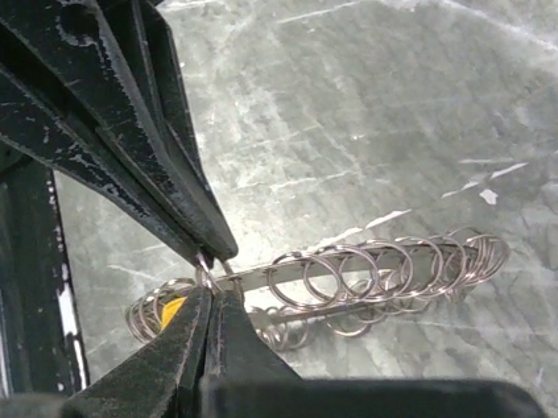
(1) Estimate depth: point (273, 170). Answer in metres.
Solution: About 0.334 m
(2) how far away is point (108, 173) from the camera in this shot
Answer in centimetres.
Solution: About 13.9 cm
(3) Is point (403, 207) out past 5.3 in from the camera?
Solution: Yes
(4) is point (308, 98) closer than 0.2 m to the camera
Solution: No
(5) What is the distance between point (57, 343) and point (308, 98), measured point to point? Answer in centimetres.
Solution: About 22.3 cm
